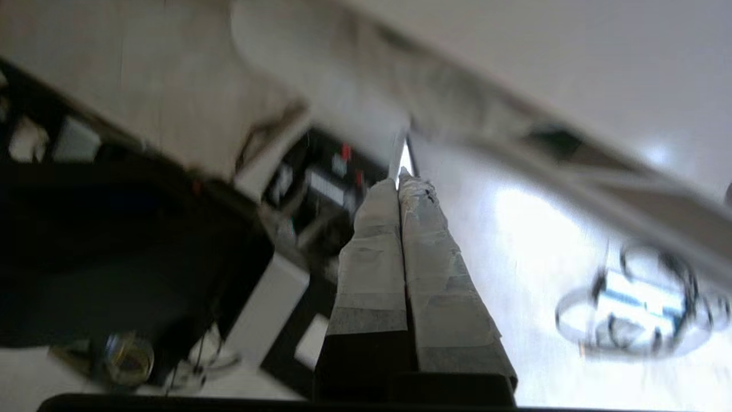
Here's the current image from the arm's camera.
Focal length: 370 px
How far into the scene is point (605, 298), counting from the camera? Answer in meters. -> 1.19 m
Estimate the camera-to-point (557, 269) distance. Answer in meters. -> 1.21 m
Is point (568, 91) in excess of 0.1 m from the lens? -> Yes
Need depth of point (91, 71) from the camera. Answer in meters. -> 1.43 m
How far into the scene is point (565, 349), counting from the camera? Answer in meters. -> 1.25 m
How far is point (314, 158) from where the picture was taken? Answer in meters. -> 1.13 m
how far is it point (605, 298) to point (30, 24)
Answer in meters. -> 2.35 m
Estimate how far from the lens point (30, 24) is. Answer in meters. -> 1.44 m
